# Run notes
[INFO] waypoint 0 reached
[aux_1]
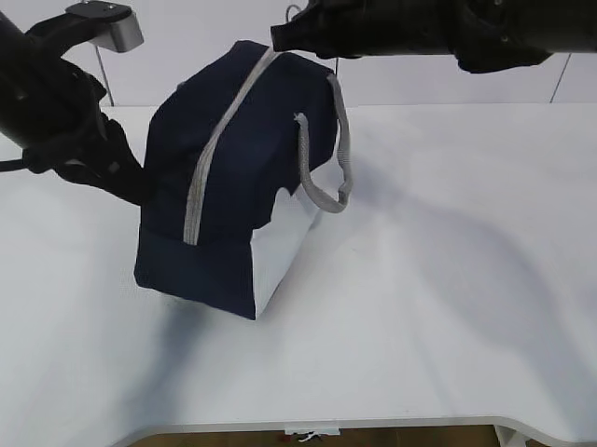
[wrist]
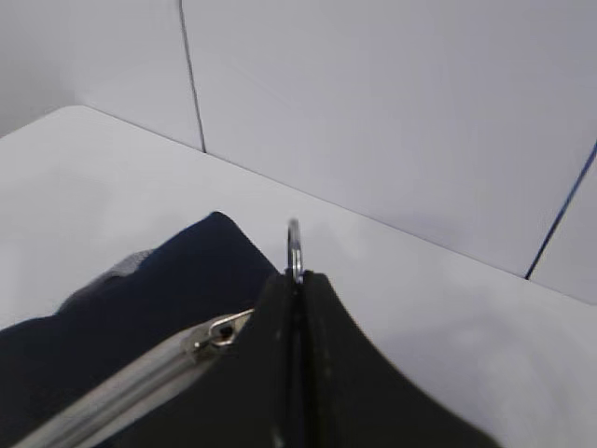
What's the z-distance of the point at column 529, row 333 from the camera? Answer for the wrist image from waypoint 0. 397 millimeters.
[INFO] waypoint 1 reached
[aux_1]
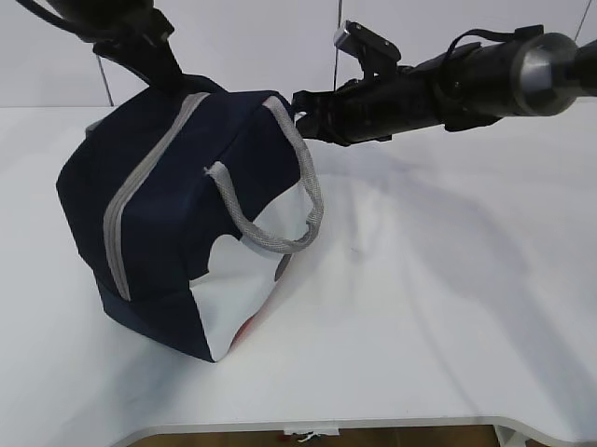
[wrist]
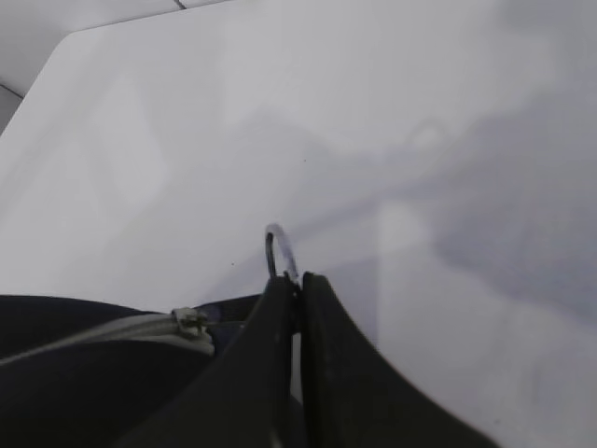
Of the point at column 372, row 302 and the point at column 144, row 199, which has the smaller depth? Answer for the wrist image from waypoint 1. The point at column 372, row 302.
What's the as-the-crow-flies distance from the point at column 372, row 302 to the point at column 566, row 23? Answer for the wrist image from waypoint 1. 176 millimeters.
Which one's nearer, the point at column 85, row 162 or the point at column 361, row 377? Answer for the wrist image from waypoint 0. The point at column 361, row 377.
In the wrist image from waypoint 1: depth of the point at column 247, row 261 293 millimeters.
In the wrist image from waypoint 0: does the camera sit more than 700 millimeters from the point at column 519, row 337 No.
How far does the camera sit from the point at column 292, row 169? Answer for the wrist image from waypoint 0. 539 millimeters.
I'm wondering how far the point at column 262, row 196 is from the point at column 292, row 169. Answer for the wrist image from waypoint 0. 49 millimeters.
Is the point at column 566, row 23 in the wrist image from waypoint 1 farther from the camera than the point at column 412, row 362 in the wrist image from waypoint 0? No.
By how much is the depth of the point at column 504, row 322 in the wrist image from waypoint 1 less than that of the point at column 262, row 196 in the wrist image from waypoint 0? 353 millimeters.
